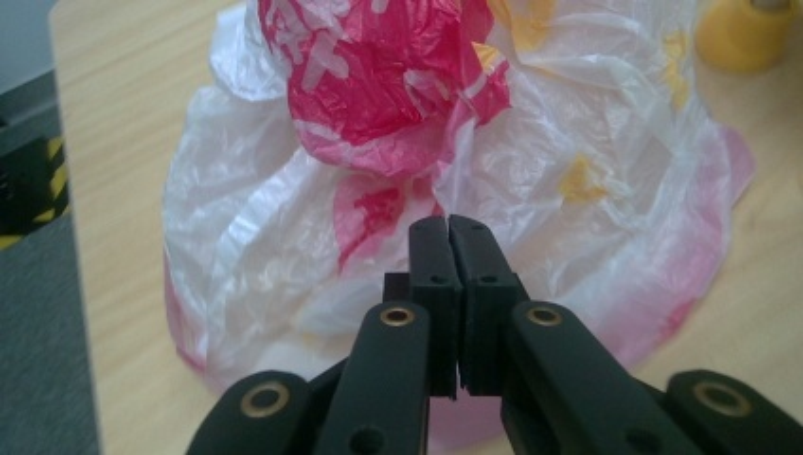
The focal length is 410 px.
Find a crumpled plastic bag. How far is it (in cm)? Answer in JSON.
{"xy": [446, 143], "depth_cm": 11.9}
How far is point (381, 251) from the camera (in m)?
0.149
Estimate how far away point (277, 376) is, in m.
0.060
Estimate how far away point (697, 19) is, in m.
0.212
